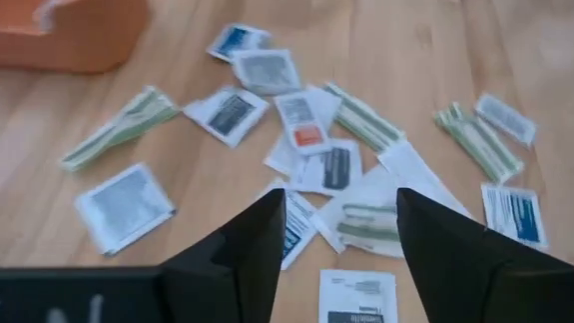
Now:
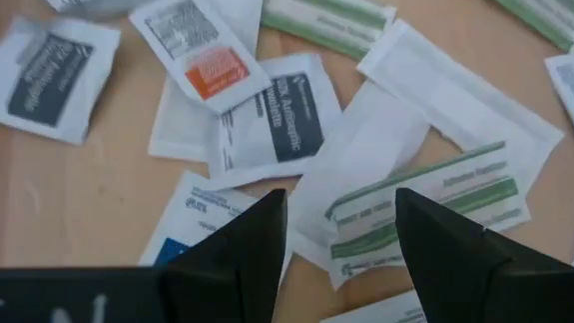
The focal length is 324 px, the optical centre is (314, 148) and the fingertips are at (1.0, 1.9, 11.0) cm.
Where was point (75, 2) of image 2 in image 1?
[253, 84]
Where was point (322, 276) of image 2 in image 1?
[329, 246]
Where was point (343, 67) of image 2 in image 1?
[369, 153]
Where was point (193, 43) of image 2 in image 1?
[301, 119]
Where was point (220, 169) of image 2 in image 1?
[294, 181]
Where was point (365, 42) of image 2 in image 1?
[384, 145]
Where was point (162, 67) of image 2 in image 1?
[282, 126]
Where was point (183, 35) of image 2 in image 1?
[297, 114]
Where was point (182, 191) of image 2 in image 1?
[273, 185]
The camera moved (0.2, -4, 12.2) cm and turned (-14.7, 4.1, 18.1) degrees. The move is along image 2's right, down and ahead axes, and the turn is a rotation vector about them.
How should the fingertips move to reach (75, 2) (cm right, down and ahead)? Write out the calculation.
In image 1: (253, 84)
Lens distortion: small
Without the rotation = (253, 84) rotated by (14.7, -4.1, -18.1) degrees = (190, 20)
Parallax in x = 190 - 75 = 115 px
Pixels from centre = 190 - 314 = -124 px
Depth = (focal length · move right - pixels from centre · move ahead) / parallax = (324 · 0.2 - (-124) · 12.2) / 115 = (64.8 - (-1512.8)) / 115 = 1577.6 / 115 = 13.7 cm
Right of the camera ≈ -10.2 cm
Down from the camera ≈ -6.3 cm
From the fingertips = (right, down, depth) - fingertips = (-10.2, -6.3, 13.7) - (1.0, 1.9, 11.0) = (-11.2, -8.2, 2.7) cm
Would the fingertips close on that exact spot? no
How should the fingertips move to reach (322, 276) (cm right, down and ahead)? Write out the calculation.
In image 1: (329, 246)
Lens distortion: small
Without the rotation = (329, 246) rotated by (14.7, -4.1, -18.1) degrees = (322, 156)
Parallax in y = 156 - 276 = -120 px
Pixels from centre = 156 - 148 = 8 px
Depth = (focal length · move down - pixels from centre · move ahead) / parallax = (324 · (-4) - 8 · 12.2) / (-120) = (-1296 - 97.6) / (-120) = -1393.6 / (-120) = 11.6 cm
Right of the camera = (x - centre x) · depth / focal length = (322 - 314) · 11.6 / 324 = 0.3 cm
Down from the camera = (y - centre y) · depth / focal length = (276 - 148) · 11.6 / 324 = 4.6 cm
From the fingertips = (right, down, depth) - fingertips = (0.3, 4.6, 11.6) - (1.0, 1.9, 11.0) = (-0.7, 2.7, 0.6) cm
Would the fingertips close on that exact spot? no
